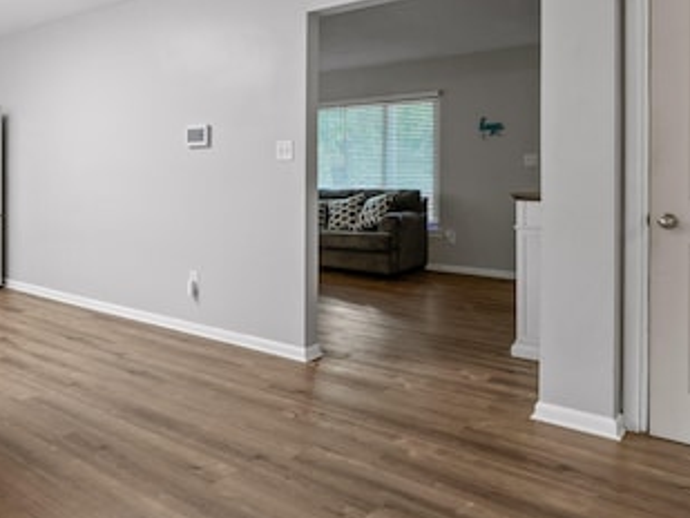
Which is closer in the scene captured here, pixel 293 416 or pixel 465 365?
pixel 293 416

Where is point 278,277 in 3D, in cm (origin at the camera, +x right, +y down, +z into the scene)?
(-42, 11, 391)

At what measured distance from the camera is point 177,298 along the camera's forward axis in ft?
14.3

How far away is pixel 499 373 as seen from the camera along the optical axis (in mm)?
3854

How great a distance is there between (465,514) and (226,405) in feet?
3.97

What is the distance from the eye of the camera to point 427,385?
3589mm

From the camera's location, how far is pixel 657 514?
2422 mm

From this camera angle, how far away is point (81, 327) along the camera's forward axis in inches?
169

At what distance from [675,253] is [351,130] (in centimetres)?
572

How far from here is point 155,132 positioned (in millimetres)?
4334

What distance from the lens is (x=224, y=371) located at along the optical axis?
3.56m

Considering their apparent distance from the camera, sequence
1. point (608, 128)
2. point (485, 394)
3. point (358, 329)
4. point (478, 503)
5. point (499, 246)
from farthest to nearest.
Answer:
point (499, 246), point (358, 329), point (485, 394), point (608, 128), point (478, 503)

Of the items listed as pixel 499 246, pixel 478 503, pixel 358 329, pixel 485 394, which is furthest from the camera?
pixel 499 246

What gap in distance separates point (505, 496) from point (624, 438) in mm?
852

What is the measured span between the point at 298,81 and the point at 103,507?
250cm

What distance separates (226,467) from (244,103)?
7.46 feet

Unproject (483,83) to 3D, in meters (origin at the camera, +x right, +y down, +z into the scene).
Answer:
(1.45, -1.95, 7.39)

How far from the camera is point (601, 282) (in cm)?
302

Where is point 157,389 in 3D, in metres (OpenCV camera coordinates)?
(-0.95, 0.65, 3.19)

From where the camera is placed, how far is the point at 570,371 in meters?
3.13

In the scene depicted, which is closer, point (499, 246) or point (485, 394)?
point (485, 394)

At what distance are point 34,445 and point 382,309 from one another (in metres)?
3.38

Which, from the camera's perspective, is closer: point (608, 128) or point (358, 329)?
point (608, 128)
